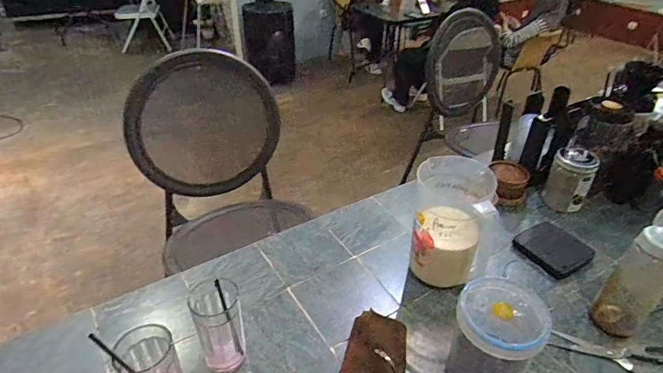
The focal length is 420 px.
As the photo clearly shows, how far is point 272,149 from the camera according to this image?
4.438 ft

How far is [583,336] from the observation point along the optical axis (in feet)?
2.336

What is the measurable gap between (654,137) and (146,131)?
4.226 ft

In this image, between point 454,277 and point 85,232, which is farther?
point 85,232

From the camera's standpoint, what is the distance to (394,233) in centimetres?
90.6

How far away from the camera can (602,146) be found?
1026 millimetres

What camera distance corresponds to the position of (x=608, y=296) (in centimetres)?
71.9

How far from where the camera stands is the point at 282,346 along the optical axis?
0.691 m

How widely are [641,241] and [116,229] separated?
2521 millimetres

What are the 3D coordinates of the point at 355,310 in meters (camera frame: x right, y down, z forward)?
(0.044, 0.221, 0.750)

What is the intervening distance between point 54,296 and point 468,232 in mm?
2122

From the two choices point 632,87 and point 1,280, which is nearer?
point 632,87

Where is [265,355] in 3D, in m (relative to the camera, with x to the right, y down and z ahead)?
(-0.103, 0.267, 0.678)

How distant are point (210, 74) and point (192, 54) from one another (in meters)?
0.067

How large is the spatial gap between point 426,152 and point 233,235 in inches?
34.37

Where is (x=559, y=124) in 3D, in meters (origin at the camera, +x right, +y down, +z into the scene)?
(0.587, -0.159, 1.056)

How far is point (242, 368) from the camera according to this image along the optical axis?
663 millimetres

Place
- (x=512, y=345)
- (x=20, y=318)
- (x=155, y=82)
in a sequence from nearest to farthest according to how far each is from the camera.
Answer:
(x=512, y=345) → (x=155, y=82) → (x=20, y=318)

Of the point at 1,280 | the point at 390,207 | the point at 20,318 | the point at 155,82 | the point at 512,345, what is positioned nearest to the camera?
the point at 512,345

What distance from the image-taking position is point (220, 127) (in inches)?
49.83

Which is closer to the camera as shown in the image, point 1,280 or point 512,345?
point 512,345

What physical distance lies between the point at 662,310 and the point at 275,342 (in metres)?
0.689

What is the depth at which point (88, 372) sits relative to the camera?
66.4cm
